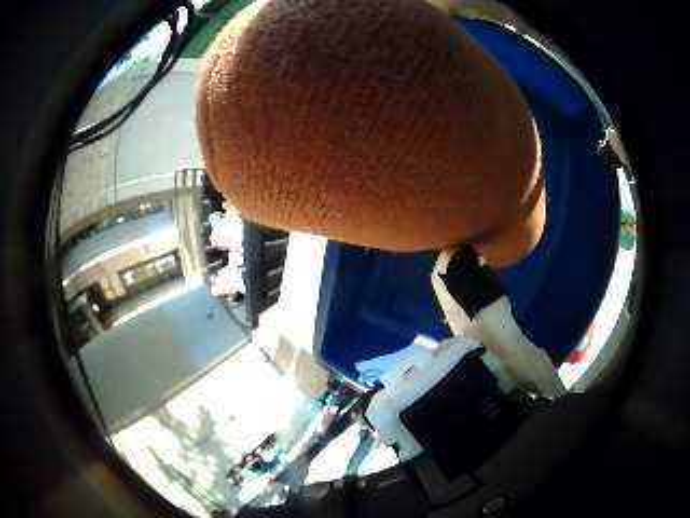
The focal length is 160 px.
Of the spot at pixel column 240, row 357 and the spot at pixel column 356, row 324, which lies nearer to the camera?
the spot at pixel column 356, row 324
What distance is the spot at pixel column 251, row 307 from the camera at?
441 mm
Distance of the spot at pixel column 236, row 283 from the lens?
511 mm
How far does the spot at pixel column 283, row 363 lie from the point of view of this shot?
2311 mm
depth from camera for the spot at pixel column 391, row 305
207 mm
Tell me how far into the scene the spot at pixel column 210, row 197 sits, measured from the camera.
492 mm
